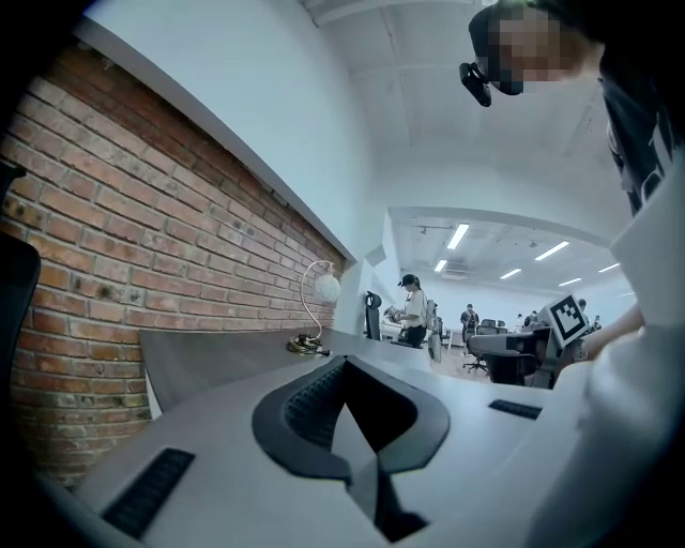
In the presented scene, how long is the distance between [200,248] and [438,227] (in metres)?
4.15

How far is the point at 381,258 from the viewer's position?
6.073 feet

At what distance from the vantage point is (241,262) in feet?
2.09

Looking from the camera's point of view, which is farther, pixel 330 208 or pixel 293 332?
pixel 330 208

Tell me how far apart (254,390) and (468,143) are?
3046mm

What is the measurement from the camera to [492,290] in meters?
4.61

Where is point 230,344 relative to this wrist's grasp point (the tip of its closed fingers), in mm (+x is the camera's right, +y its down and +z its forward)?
(-409, 199, 373)

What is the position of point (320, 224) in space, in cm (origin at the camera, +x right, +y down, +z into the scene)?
(-13.9, -31.1, 98.2)

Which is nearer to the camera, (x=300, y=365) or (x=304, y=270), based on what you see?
(x=300, y=365)

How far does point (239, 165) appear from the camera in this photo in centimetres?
54.7

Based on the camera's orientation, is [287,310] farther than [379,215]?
No

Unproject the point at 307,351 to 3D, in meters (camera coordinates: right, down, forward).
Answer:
(-0.141, 0.315, 0.605)

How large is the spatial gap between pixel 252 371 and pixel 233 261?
45.3cm

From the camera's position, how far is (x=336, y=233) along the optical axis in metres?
1.14

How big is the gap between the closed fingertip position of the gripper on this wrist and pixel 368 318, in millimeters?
1400

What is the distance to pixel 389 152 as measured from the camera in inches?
77.01

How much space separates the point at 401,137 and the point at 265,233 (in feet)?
7.44

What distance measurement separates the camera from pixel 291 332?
2.943ft

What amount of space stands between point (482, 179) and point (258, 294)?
2.47 m

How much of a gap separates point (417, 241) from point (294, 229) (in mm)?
4209

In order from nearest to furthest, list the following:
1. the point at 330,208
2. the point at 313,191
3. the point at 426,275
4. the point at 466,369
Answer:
the point at 313,191 < the point at 330,208 < the point at 466,369 < the point at 426,275

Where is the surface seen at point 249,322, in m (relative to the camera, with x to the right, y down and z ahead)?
(-0.443, 0.235, 0.692)

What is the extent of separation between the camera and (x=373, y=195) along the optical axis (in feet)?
6.10

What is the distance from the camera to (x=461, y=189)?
146.4cm

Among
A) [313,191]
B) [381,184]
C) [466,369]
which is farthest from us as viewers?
[466,369]

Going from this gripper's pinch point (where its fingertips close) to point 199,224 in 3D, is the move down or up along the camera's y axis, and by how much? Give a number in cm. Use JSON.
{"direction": "up", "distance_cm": 23.1}

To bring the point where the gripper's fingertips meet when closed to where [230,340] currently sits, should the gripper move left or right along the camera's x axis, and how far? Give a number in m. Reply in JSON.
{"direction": "left", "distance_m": 0.428}
